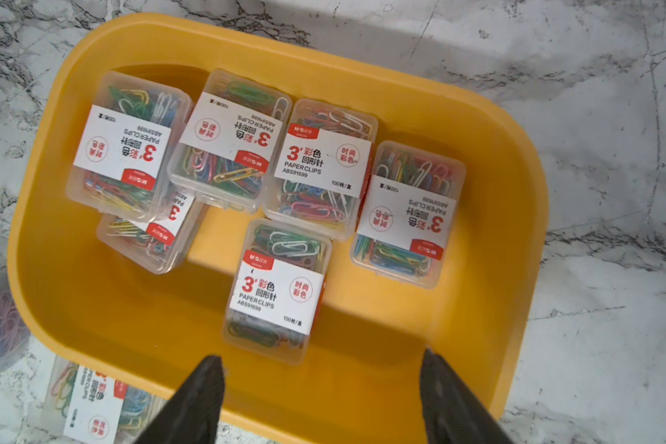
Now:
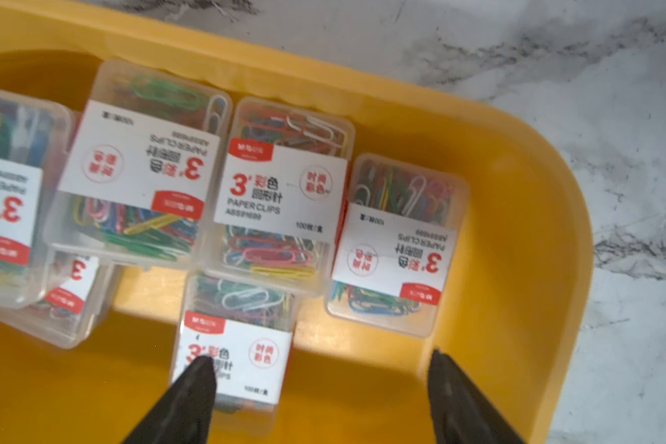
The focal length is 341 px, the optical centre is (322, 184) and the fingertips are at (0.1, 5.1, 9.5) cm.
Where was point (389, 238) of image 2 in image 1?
[402, 202]
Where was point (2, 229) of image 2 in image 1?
[141, 165]
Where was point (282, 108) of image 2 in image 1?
[327, 106]
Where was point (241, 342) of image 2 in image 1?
[284, 278]
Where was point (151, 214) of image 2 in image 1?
[233, 167]
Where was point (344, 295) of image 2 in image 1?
[366, 249]
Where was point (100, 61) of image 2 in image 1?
[208, 73]
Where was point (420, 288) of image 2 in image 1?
[426, 244]
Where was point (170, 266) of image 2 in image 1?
[242, 202]
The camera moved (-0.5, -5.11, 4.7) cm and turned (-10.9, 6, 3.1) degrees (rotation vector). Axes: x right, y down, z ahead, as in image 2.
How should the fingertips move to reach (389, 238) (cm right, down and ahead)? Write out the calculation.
In image 1: (402, 202)
Lens distortion: small
Corrected for the turn = (402, 202) rotated by (10.9, -6, -3.1) degrees = (365, 134)
Disparity in y = 134 - 238 = -104 px
Pixels from centre = 134 - 184 = -50 px
Depth = (focal length × move down - pixels from centre × move ahead) / disparity = (341 × (-5.11) - (-50) × 4.7) / (-104) = (-1742.51 - (-235)) / (-104) = -1507.51 / (-104) = 14.5 cm
Right of the camera ≈ 2.8 cm
Down from the camera ≈ 2.1 cm
From the fingertips = (right, down, depth) - fingertips = (2.8, 2.1, 14.5) - (0.1, 5.1, 9.5) = (2.7, -3.0, 5.0) cm
Is that point where the fingertips would close? no
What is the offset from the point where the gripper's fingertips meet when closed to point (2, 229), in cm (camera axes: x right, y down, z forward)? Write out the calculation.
In image 1: (141, 165)
Lens distortion: small
Corrected for the turn = (141, 165) rotated by (10.9, -6, -3.1) degrees = (84, 107)
Disparity in y = 107 - 229 = -122 px
Pixels from centre = 107 - 184 = -77 px
Depth = (focal length × move down - pixels from centre × move ahead) / disparity = (341 × (-5.11) - (-77) × 4.7) / (-122) = (-1742.51 - (-361.9)) / (-122) = -1380.61 / (-122) = 11.3 cm
Right of the camera = (x - centre x) × depth / focal length = (2 - 322) × 11.3 / 341 = -10.6 cm
Down from the camera = (y - centre y) × depth / focal length = (229 - 184) × 11.3 / 341 = 1.5 cm
From the fingertips = (right, down, depth) - fingertips = (-10.6, 1.5, 11.3) - (0.1, 5.1, 9.5) = (-10.7, -3.6, 1.8) cm
Is that point where the fingertips would close? no
